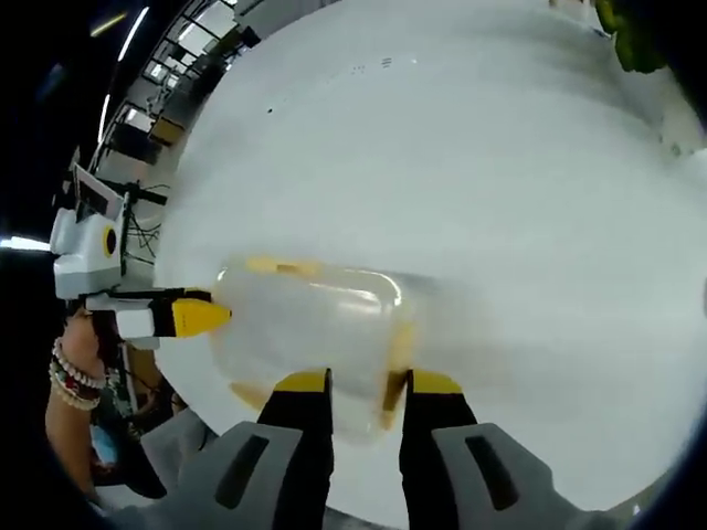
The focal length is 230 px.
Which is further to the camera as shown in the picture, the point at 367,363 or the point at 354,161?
the point at 354,161

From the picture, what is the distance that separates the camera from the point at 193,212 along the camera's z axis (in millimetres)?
383

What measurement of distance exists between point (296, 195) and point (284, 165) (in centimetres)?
6.0

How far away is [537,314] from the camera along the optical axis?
139mm

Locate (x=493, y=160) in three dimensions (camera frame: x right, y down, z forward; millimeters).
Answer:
(113, -94, 164)

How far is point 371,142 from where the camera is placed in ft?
0.712

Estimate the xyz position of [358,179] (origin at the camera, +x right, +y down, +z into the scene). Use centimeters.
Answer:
(-0.4, -8.8, 21.8)

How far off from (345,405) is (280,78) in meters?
0.548

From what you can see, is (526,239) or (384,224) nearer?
(526,239)

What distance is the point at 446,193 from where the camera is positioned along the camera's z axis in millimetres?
180

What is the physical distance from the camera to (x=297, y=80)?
30.2 centimetres

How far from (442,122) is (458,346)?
205 mm

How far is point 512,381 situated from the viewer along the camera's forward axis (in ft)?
0.458

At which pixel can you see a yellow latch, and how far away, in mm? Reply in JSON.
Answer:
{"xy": [396, 364], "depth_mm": 173}

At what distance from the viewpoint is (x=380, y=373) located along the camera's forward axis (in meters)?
0.174

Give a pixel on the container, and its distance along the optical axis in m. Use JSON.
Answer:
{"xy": [308, 326], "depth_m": 0.207}

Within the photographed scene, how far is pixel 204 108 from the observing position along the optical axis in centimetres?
54.8

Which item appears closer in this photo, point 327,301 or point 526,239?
point 526,239
